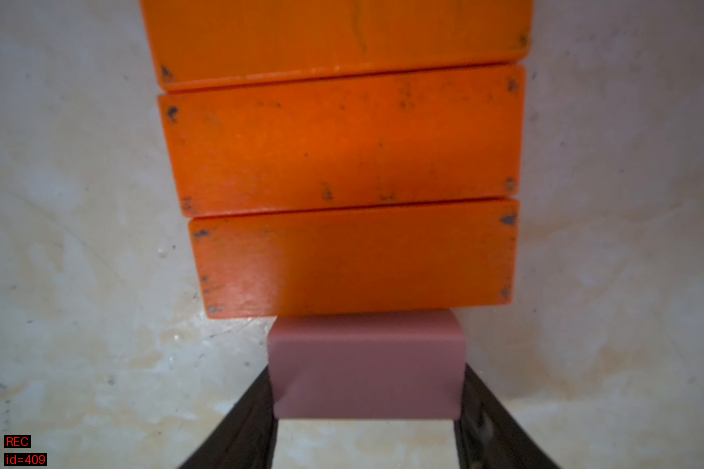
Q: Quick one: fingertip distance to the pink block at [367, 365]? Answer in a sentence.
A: Distance is 0.021 metres.
